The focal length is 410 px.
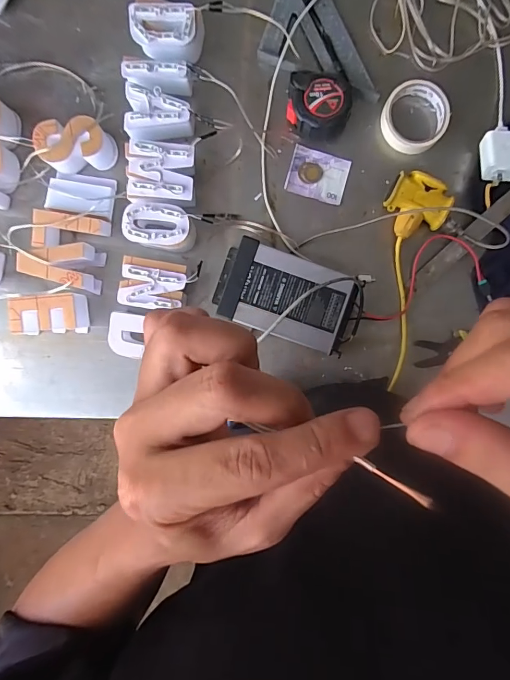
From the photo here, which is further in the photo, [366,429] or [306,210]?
[306,210]

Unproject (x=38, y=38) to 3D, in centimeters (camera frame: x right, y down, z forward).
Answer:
(-29.6, -41.4, 58.6)

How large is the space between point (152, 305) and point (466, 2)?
2.012 ft

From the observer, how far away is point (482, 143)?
0.547 meters

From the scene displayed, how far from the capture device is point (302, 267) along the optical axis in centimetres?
54.6

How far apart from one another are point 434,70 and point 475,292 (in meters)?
0.325

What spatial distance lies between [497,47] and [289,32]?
301mm

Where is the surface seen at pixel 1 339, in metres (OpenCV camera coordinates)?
(-0.362, 0.000, 0.614)

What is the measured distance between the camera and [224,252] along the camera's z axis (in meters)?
0.587

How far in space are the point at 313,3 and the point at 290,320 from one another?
452mm

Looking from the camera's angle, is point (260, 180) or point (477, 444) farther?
point (260, 180)

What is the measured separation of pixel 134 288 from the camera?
545 mm

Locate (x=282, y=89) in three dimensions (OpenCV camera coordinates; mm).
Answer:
(40, -347, 568)

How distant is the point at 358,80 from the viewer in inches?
22.64

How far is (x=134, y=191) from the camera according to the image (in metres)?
0.545

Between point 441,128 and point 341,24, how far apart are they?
20.3 cm

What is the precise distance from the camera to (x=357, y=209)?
58.5 centimetres

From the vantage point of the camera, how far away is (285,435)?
0.457 ft

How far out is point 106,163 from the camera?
58.8 cm

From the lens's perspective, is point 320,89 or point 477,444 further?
point 320,89

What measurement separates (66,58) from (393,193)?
490mm
